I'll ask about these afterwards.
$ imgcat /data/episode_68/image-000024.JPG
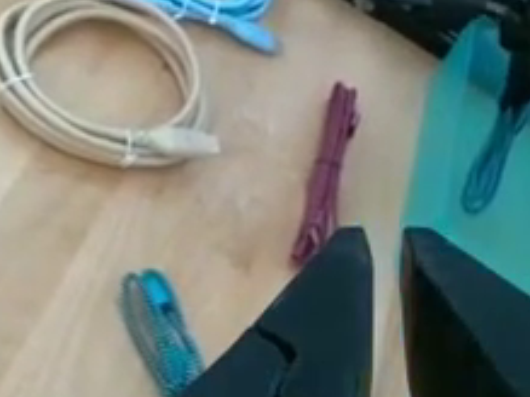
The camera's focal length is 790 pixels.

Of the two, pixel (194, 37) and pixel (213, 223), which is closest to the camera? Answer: Pixel (213, 223)
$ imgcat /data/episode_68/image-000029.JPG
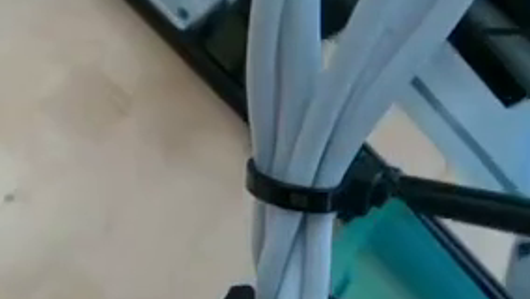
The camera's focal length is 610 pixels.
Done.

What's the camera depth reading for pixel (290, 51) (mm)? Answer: 88 millimeters
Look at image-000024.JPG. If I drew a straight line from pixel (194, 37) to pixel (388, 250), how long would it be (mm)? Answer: 204 millimeters
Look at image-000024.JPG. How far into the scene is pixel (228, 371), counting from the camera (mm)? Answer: 69 millimeters
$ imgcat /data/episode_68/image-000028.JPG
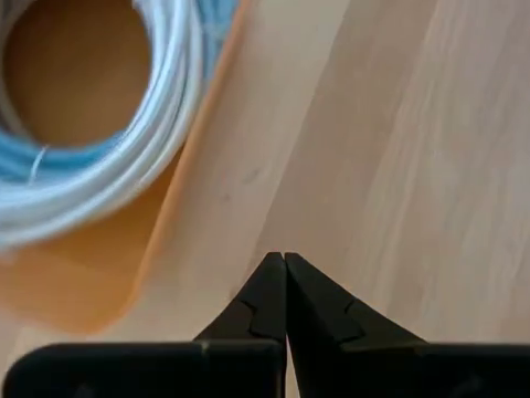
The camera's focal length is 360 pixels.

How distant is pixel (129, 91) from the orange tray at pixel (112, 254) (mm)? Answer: 88 millimeters
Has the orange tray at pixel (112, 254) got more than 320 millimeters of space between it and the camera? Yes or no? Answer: No
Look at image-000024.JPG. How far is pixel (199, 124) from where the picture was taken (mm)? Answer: 512 millimeters
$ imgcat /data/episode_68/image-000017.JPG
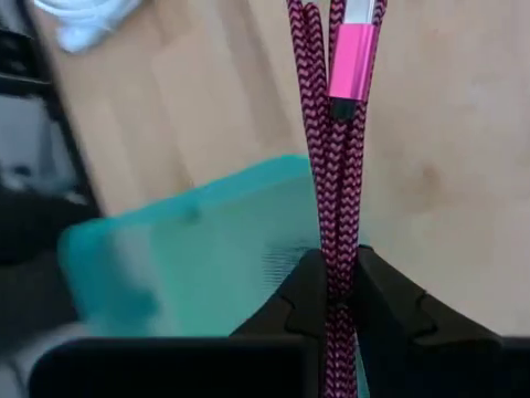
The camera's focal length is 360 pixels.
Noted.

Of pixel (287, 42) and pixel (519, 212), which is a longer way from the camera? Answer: Pixel (287, 42)
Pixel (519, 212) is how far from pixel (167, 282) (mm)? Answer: 258 millimeters
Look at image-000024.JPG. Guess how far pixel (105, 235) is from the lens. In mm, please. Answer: 441 millimeters
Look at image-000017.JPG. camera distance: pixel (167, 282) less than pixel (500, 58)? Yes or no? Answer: No
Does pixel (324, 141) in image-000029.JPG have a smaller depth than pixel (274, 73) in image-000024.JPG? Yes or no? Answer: Yes
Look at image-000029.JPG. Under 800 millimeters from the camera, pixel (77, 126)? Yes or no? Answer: Yes
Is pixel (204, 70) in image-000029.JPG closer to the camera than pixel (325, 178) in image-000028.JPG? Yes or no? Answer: No
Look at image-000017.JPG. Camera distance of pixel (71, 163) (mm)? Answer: 328 millimeters
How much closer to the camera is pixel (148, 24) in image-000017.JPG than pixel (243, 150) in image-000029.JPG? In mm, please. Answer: 205 millimeters
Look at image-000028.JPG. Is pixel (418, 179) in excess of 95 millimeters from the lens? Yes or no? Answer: Yes
